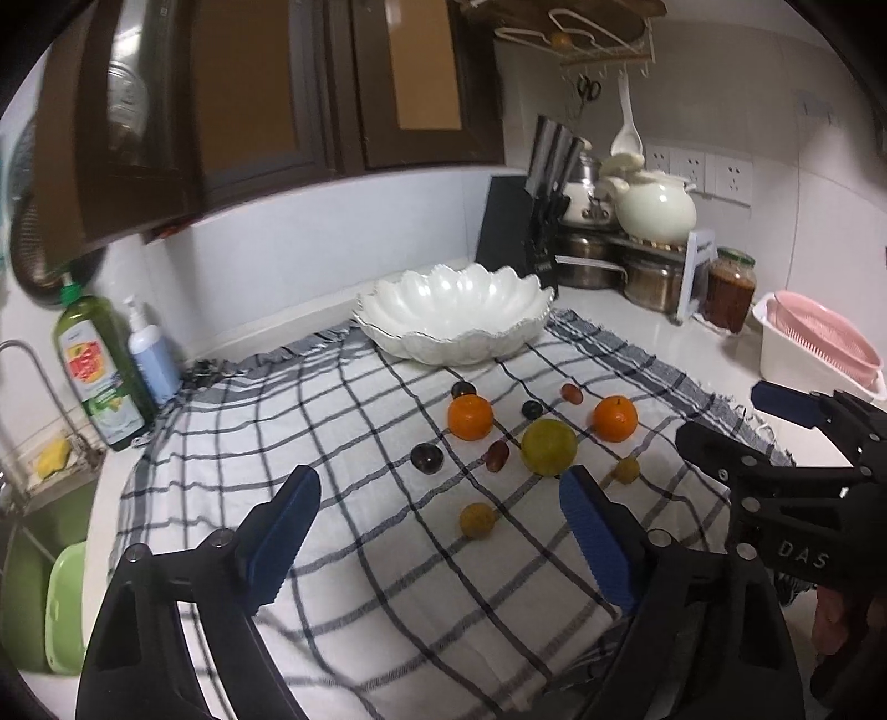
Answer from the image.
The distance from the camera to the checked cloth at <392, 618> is 18.4 centimeters.
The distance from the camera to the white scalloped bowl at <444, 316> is 55.9 centimeters.
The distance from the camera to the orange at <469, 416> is 31.2 centimeters.
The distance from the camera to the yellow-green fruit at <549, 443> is 26.0 centimeters.
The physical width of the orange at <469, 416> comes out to 4.3 centimeters.
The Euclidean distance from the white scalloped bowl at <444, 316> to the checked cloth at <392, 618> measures 45.8 centimeters.
